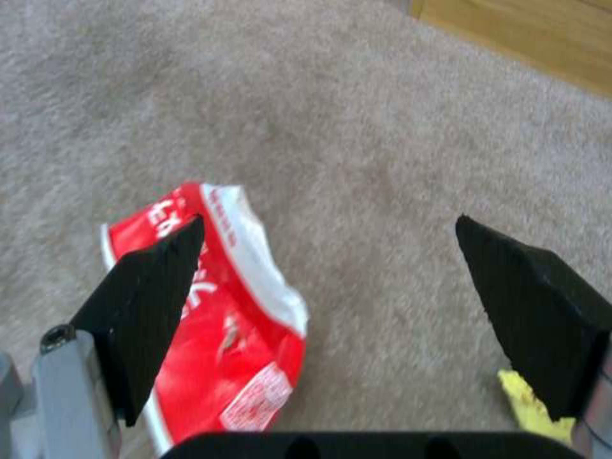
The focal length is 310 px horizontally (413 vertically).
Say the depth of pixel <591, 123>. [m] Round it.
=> 0.41 m
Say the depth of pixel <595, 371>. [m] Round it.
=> 0.07 m
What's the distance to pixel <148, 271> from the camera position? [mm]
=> 84 mm
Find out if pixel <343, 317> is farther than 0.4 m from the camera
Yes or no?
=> no
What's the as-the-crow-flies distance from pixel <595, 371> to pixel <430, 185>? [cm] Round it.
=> 27 cm
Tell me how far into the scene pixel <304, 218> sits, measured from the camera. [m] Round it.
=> 0.29 m
